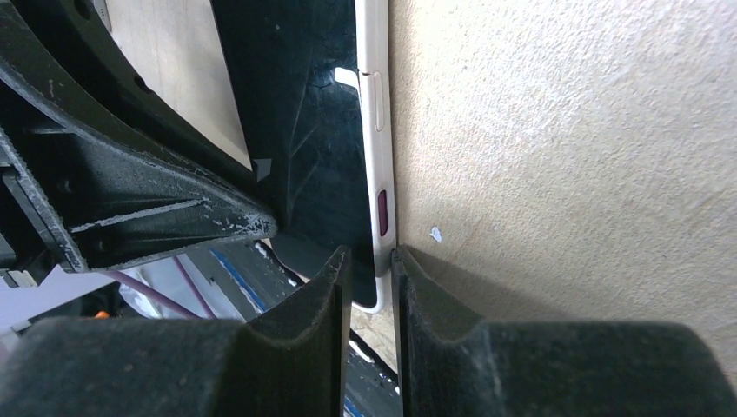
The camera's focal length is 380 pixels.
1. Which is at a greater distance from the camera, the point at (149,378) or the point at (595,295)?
That would be the point at (595,295).
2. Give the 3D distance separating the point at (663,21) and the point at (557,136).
~2.9cm
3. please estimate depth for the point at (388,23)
Around 11.2cm.
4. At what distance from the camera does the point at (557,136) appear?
About 9.1cm from the camera.
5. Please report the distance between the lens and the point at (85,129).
Estimated at 12.5cm.
